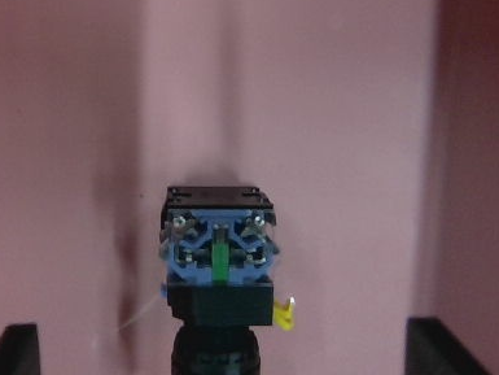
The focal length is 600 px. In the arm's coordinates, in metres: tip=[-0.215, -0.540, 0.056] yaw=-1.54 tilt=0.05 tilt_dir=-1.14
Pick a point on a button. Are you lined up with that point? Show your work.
Button: pixel (219, 305)
Spot straight below the gripper: (210, 302)
Offset right in the image: about 0.003 m
Offset up in the image: about 0.000 m
Image right, in the arm's axes = (cos(yaw), sin(yaw)) = (cos(-1.54), sin(-1.54)) = (0.031, -1.000)
Image up, in the arm's axes = (-sin(yaw), cos(yaw)) = (1.000, 0.031)
Move = offset right * image right + offset up * image up = 0.003 * (0.031, -1.000) + 0.000 * (1.000, 0.031) = (0.000, -0.003) m
Target = tip + move = (-0.215, -0.540) + (0.000, -0.003) = (-0.215, -0.543) m
Distance to move = sqrt(0.000^2 + (-0.003)^2) = 0.003 m
Lined up (within 0.02 m)? 0.003 < 0.02, so yes
